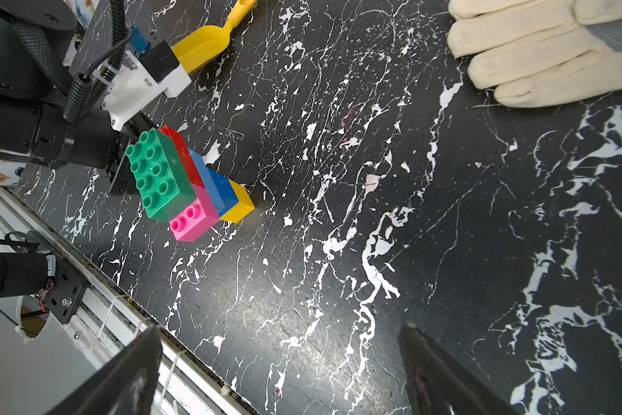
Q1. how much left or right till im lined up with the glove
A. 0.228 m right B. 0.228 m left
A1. A

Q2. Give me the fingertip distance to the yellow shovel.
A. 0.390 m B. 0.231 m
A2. A

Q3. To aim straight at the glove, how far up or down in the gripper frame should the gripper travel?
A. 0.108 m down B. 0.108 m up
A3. B

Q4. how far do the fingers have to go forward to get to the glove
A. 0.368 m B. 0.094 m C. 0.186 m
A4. C

